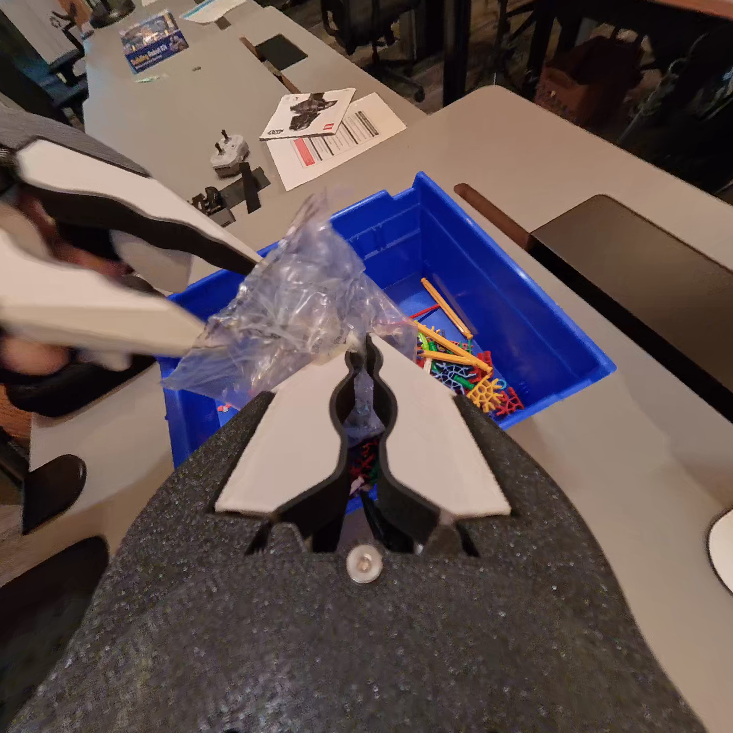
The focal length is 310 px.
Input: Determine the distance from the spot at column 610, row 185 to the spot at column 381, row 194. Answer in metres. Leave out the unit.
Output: 0.279
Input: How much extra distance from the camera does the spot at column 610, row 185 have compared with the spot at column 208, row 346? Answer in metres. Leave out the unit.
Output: 0.227
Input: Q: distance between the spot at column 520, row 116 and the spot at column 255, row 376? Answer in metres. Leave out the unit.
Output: 0.523
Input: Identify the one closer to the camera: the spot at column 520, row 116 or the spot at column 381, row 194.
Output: spot at column 381, row 194
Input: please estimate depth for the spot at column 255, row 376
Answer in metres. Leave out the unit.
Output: 0.125
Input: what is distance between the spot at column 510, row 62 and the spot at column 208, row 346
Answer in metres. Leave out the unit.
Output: 2.905
